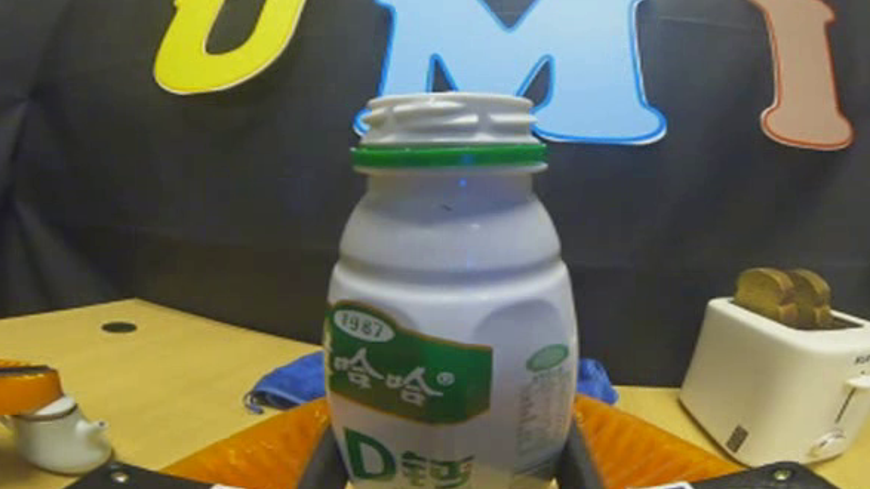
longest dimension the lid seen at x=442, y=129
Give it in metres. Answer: 0.033m
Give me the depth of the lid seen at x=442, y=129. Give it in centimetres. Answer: 8.1cm
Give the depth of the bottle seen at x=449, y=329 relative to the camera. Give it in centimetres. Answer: 8.1cm
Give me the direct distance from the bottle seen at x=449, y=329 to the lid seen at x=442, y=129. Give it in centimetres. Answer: 4.2cm
